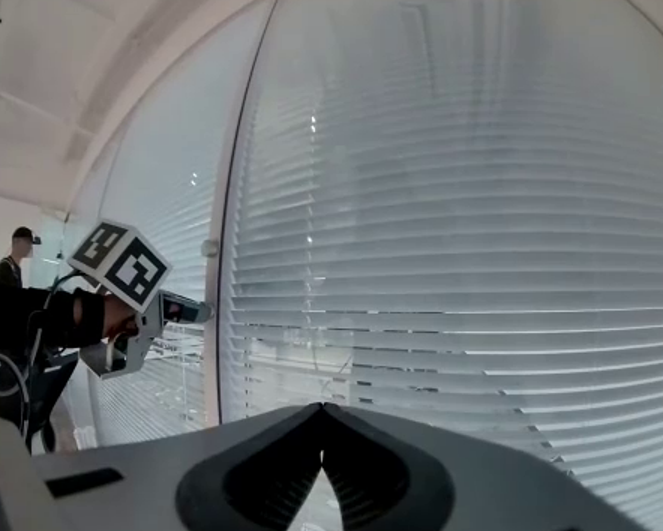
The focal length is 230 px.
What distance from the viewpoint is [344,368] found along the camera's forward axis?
0.881 ft

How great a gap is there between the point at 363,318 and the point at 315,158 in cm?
25.3

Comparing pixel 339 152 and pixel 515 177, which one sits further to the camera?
pixel 339 152

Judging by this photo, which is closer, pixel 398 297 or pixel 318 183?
pixel 398 297

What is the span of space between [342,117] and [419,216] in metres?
0.211

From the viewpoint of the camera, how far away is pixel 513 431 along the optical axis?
6.96 inches

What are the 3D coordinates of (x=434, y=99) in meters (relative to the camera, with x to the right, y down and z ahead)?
(0.149, -0.244, 0.280)

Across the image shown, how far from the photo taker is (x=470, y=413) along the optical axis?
20.1 centimetres

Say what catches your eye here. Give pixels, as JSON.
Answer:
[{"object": "person", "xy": [20, 258]}]

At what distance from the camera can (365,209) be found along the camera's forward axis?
0.296 meters

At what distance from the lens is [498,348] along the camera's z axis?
0.205 metres

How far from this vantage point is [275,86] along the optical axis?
0.423 m

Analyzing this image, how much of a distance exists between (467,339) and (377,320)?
0.346ft

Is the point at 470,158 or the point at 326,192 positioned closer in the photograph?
the point at 470,158

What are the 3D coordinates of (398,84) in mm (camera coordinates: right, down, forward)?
(106, -289, 307)

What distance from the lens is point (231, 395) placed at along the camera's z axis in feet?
1.076

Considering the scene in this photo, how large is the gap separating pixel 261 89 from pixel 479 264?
552 mm

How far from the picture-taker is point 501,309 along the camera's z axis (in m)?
0.211
